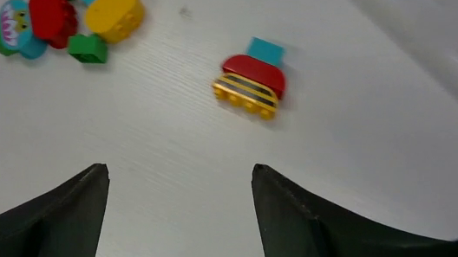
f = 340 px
Camera distance of the green lego seen at [89, 49]?
[A] 192 mm
[B] 353 mm
[C] 104 mm
[D] 57 mm
[B]
How wide should I open the fingers to get around the green lego seen at [89, 49]?
[A] 41 mm
[B] 21 mm
[A]
Please estimate how far the green lego seen at [89, 49] lies from the yellow lego seen at [114, 15].
[A] 44 mm
[B] 166 mm
[C] 86 mm
[A]
distance camera the yellow lego seen at [114, 15]
[A] 352 mm
[B] 655 mm
[A]
